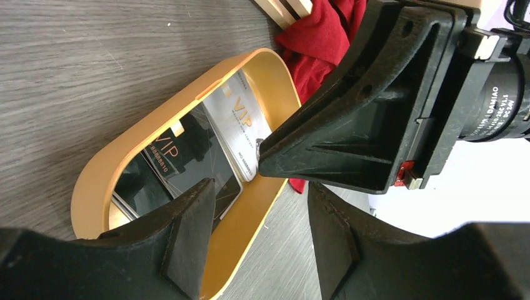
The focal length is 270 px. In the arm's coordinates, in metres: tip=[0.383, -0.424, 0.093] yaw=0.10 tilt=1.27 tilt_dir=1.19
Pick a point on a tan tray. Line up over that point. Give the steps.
Tan tray: pixel (262, 65)
Where the gripper would land: (178, 184)
Gap right in the picture ≈ 0.054 m
Gap up in the picture ≈ 0.100 m
Picture right, in the arm's axes = (cos(yaw), sin(yaw)) = (cos(0.10), sin(0.10)) = (0.995, 0.100)
Picture up, in the arm's axes = (-sin(yaw), cos(yaw)) = (-0.100, 0.995)
Move = gap right * picture right + gap up * picture up = 0.054 * (0.995, 0.100) + 0.100 * (-0.100, 0.995) = (0.044, 0.105) m
Goal = tip + move = (0.383, -0.424) + (0.044, 0.105) = (0.427, -0.319) m
Length of the move = sqrt(0.044^2 + 0.105^2) = 0.114 m
Lined up before moving (within 0.02 m)? 0.114 >= 0.02, so no
